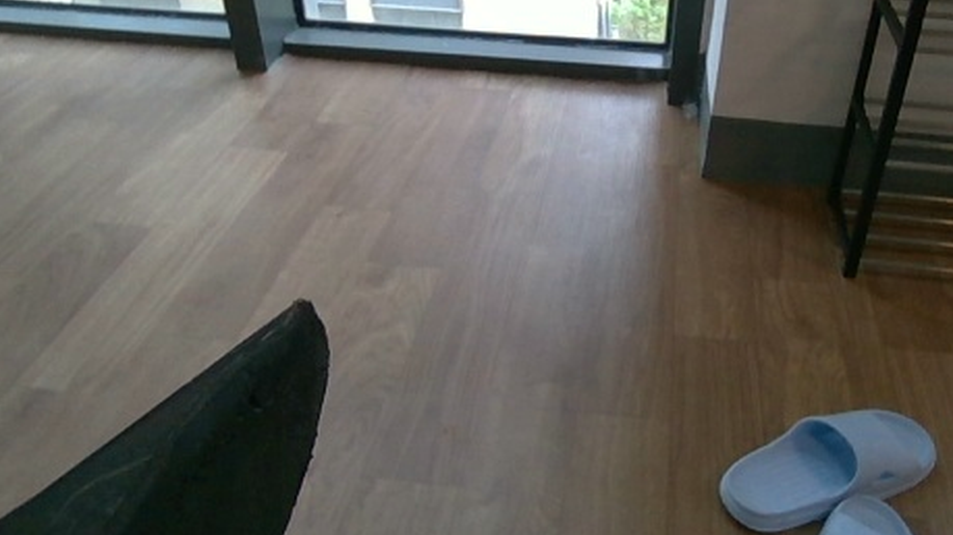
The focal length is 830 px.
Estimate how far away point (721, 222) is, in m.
1.08
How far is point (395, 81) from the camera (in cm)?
144.8
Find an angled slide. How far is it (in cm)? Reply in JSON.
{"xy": [833, 457], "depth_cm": 74.3}
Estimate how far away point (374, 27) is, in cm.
162.4
